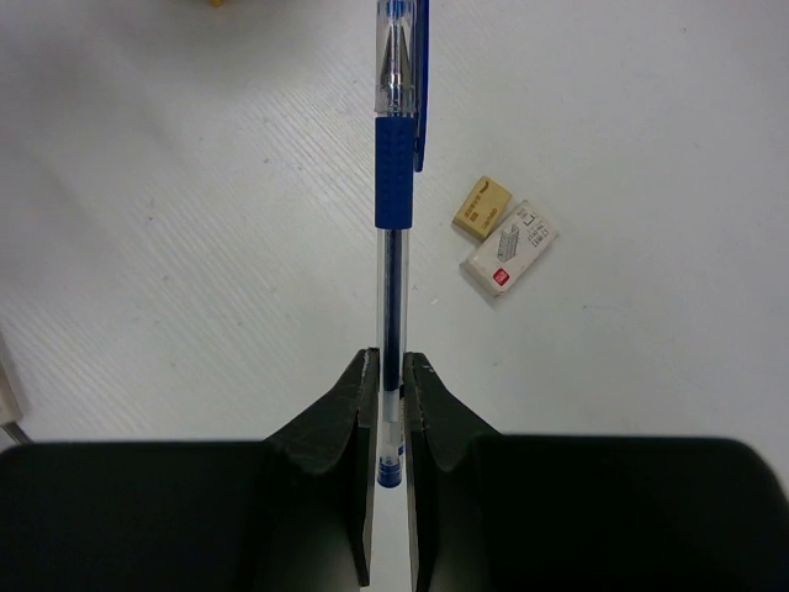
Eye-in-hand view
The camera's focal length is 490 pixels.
Prompt: 4 cm wide hole, the small cream eraser at [524, 234] pass or not
(yes/no)
Response: Yes.

Prompt: 5 cm wide hole, the small tan eraser block at [481, 210] pass or not
(yes/no)
Response: Yes.

Prompt: Estimate, in the real 3D scene, the distance from the blue pen at [401, 43] to the small tan eraser block at [481, 210]. Answer in cm.
Response: 17.8

Prompt: Which is physically bigger? the small cream eraser at [524, 234] or the small tan eraser block at [481, 210]
Response: small cream eraser

